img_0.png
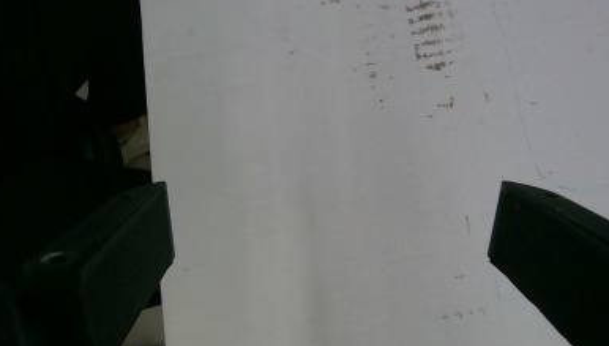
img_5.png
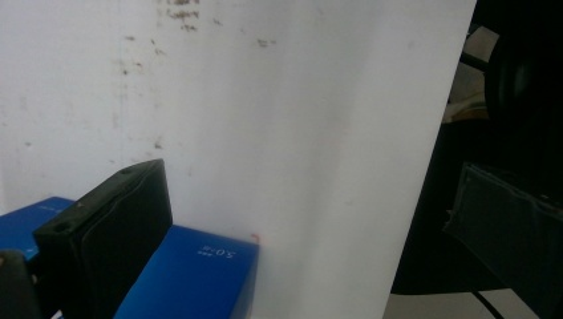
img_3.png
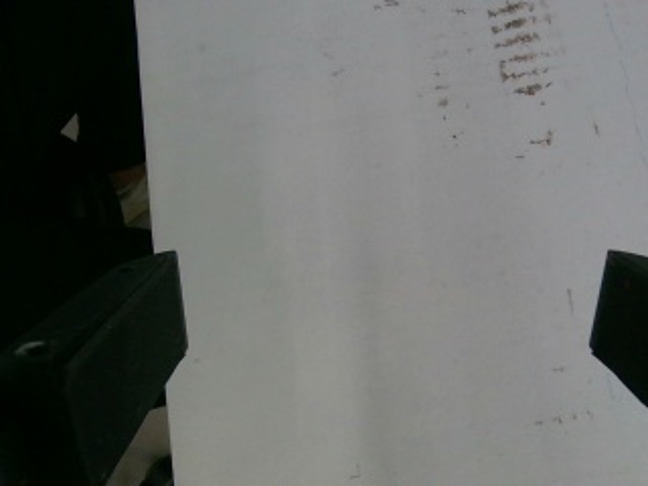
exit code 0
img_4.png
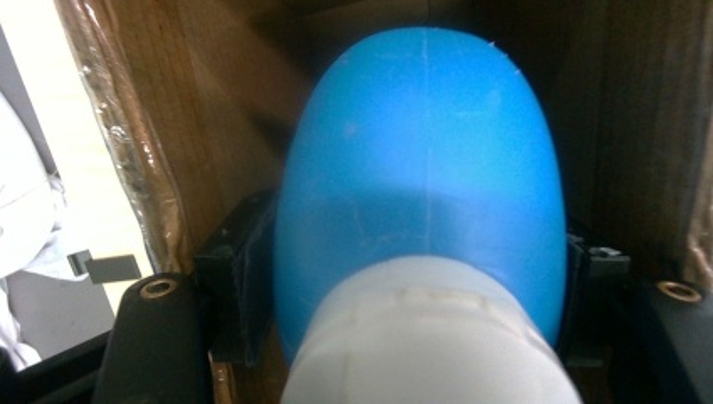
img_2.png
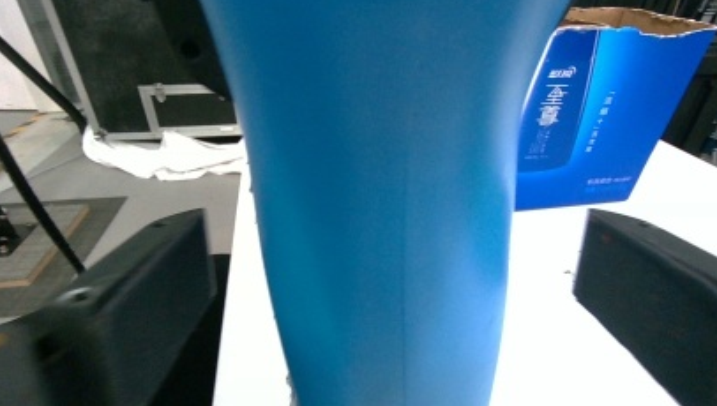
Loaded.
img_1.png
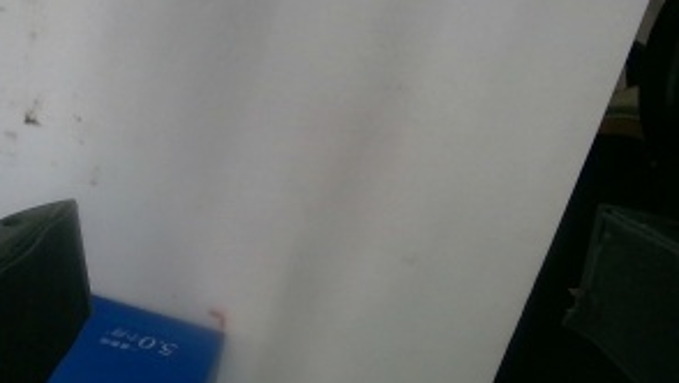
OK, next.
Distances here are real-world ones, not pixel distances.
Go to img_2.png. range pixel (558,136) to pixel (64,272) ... 140.9 cm.
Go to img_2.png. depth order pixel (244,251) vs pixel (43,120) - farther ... Pixel (43,120).
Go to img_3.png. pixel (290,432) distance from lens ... 24.8 cm.
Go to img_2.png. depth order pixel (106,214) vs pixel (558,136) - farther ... Pixel (106,214).
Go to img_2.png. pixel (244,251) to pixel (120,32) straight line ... 163.5 cm.
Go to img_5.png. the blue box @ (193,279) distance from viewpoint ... 23.7 cm.
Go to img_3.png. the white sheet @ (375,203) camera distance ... 26.2 cm.
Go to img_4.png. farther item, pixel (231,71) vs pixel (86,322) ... Pixel (86,322).
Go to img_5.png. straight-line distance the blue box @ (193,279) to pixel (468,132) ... 55.2 cm.
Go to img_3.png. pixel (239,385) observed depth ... 25.3 cm.
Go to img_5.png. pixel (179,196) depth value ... 30.0 cm.
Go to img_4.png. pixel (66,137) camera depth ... 25.8 cm.
